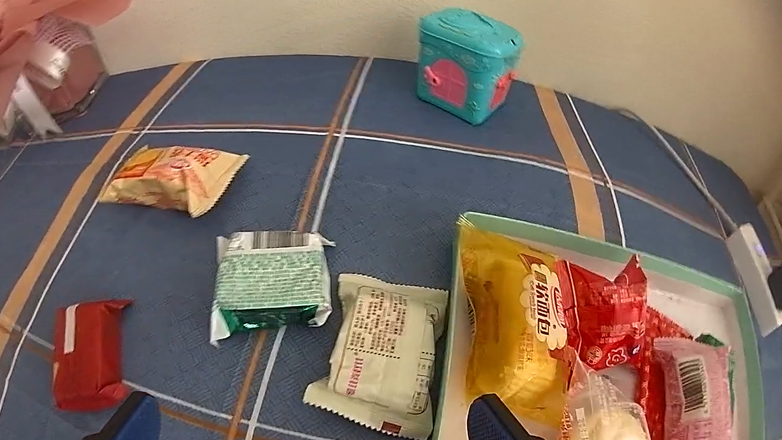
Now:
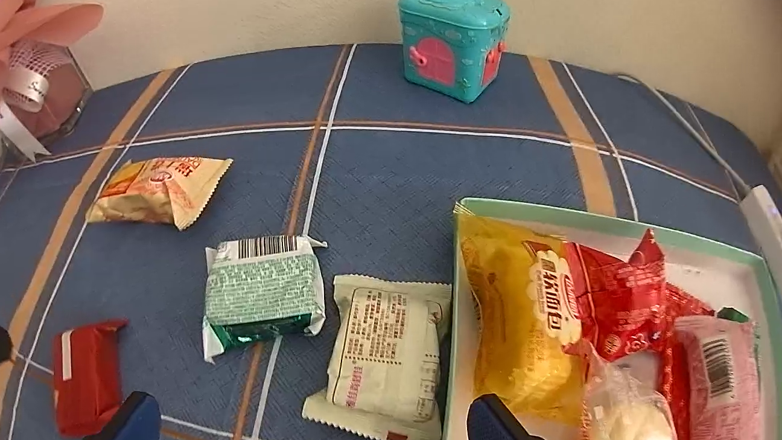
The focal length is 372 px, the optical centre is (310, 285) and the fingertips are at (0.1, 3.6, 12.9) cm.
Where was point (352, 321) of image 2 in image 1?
[356, 315]
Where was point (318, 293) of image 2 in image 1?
[325, 288]
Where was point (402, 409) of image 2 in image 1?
[397, 401]
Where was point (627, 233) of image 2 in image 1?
[614, 257]
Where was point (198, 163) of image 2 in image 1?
[216, 155]
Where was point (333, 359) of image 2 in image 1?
[336, 349]
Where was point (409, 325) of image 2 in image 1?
[408, 324]
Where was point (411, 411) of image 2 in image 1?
[406, 404]
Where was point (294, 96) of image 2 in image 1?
[310, 101]
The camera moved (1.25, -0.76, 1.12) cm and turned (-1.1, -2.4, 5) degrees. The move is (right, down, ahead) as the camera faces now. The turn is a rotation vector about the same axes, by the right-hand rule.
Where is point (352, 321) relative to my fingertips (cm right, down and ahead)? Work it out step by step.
Match in image 1: (356, 315)
Lens distortion: small
Corrected for the turn = (356, 315) rotated by (1.1, 2.4, -5) degrees = (374, 303)
Disparity in x = 374 - 352 = 22 px
Pixels from centre = 374 - 310 = 64 px
Depth = (focal length * move right - pixels from centre * move ahead) / disparity = (372 * 1.25 - 64 * 1.12) / 22 = (465 - 71.68) / 22 = 393.32 / 22 = 17.9 cm
Right of the camera = (x - centre x) * depth / focal length = (352 - 310) * 17.9 / 372 = 2.0 cm
Down from the camera = (y - centre y) * depth / focal length = (321 - 285) * 17.9 / 372 = 1.7 cm
From the fingertips = (right, down, depth) - fingertips = (2.0, 1.7, 17.9) - (0.1, 3.6, 12.9) = (1.9, -1.9, 5.0) cm
Is that point where the fingertips would close? no
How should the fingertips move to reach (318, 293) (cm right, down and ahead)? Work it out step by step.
Match in image 1: (325, 288)
Lens distortion: small
Corrected for the turn = (325, 288) rotated by (1.1, 2.4, -5) degrees = (341, 279)
Disparity in x = 341 - 318 = 23 px
Pixels from centre = 341 - 310 = 31 px
Depth = (focal length * move right - pixels from centre * move ahead) / disparity = (372 * 1.25 - 31 * 1.12) / 23 = (465 - 34.72) / 23 = 430.28 / 23 = 18.7 cm
Right of the camera = (x - centre x) * depth / focal length = (318 - 310) * 18.7 / 372 = 0.4 cm
Down from the camera = (y - centre y) * depth / focal length = (293 - 285) * 18.7 / 372 = 0.4 cm
From the fingertips = (right, down, depth) - fingertips = (0.4, 0.4, 18.7) - (0.1, 3.6, 12.9) = (0.3, -3.2, 5.8) cm
Is that point where the fingertips would close? no
